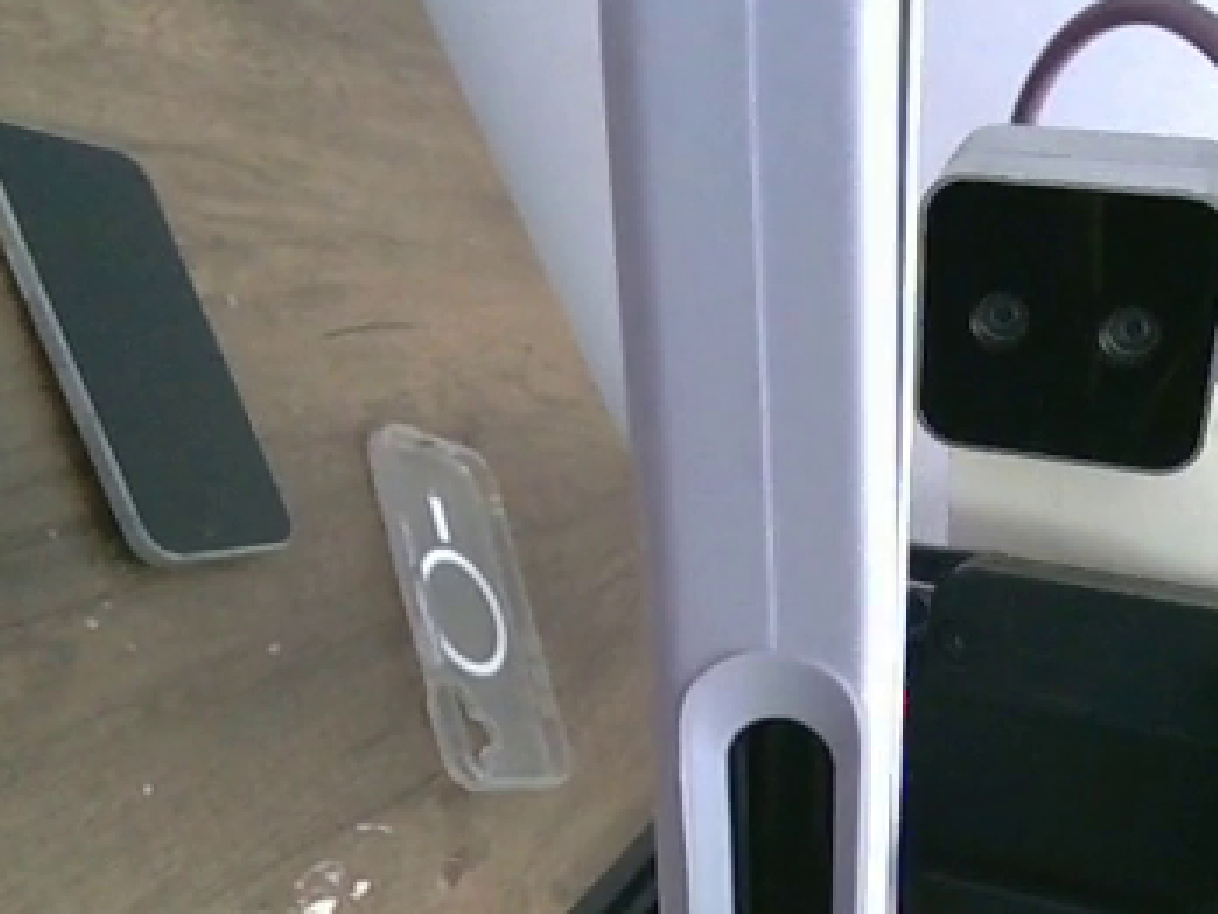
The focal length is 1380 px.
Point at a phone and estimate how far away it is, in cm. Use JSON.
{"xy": [106, 288], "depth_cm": 42.8}
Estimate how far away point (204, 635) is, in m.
0.424
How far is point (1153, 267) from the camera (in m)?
0.181
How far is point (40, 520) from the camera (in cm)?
38.2
